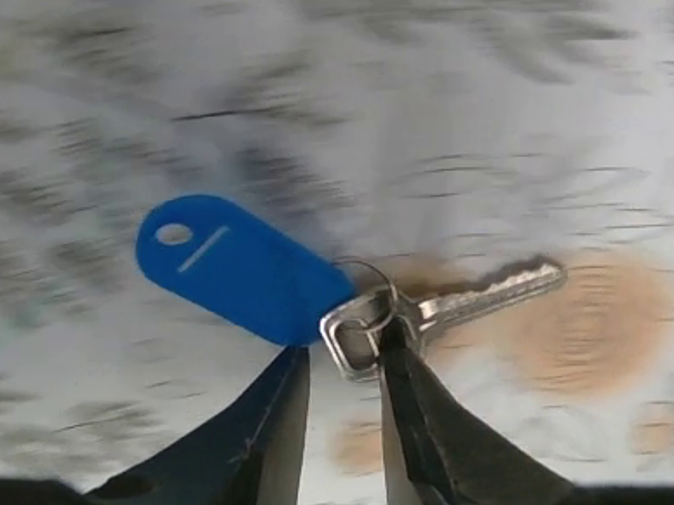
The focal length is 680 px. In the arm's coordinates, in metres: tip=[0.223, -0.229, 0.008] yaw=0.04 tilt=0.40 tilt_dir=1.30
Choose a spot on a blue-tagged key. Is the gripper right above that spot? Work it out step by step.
Blue-tagged key: pixel (211, 253)
Going straight down, the gripper lands at: (340, 363)
Error right in the picture ≈ -0.025 m
Error up in the picture ≈ 0.028 m
Picture right, in the arm's axes = (cos(yaw), sin(yaw)) = (cos(0.04), sin(0.04)) = (0.999, 0.040)
Picture up, in the arm's axes = (-sin(yaw), cos(yaw)) = (-0.040, 0.999)
Move = error right * picture right + error up * picture up = -0.025 * (0.999, 0.040) + 0.028 * (-0.040, 0.999) = (-0.026, 0.027) m
Goal = tip + move = (0.223, -0.229) + (-0.026, 0.027) = (0.197, -0.202) m
Distance to move = sqrt((-0.026)^2 + 0.027^2) = 0.037 m
Lined up (within 0.02 m)? 0.037 >= 0.02, so no
